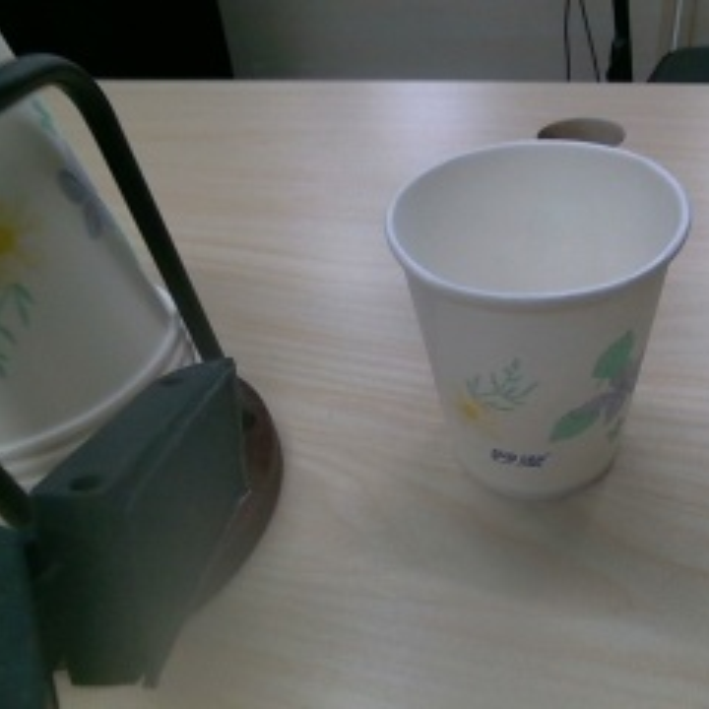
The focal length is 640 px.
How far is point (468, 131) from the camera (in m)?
0.388
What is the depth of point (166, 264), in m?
0.164
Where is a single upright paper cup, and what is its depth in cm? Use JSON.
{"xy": [539, 311], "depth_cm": 13.4}
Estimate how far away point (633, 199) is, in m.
0.171
